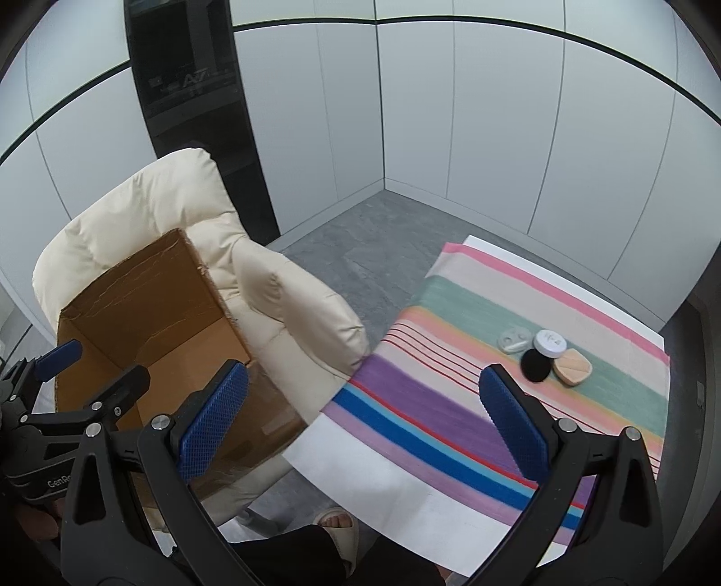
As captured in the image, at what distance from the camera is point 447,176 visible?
127.8 cm

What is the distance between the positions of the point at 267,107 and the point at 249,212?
0.442 metres

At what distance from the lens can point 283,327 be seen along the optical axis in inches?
19.05

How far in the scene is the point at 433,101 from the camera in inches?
41.64

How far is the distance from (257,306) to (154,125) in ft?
2.375

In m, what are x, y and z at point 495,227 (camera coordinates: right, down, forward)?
(0.663, -0.280, 1.251)

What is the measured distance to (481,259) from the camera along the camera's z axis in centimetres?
50.7

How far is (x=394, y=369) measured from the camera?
366mm

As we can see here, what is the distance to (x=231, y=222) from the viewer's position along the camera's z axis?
508 mm

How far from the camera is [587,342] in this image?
35.2 centimetres

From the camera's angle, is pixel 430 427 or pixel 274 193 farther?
pixel 274 193

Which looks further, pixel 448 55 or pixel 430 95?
pixel 430 95

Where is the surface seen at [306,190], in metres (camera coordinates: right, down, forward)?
(-0.258, -0.436, 1.226)

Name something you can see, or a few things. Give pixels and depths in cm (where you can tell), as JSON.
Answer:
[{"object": "black round puff", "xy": [535, 365], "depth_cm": 33.6}, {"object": "pale slipper", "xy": [336, 525]}, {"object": "white round lid", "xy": [550, 343], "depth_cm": 33.9}, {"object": "striped cloth", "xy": [451, 406], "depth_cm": 32.3}, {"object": "grey floor", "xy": [361, 239], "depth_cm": 130.7}, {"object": "clear round case", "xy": [513, 338]}]

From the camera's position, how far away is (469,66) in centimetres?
82.0

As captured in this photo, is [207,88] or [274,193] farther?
[274,193]

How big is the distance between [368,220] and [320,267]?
398 millimetres

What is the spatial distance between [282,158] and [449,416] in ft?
3.600
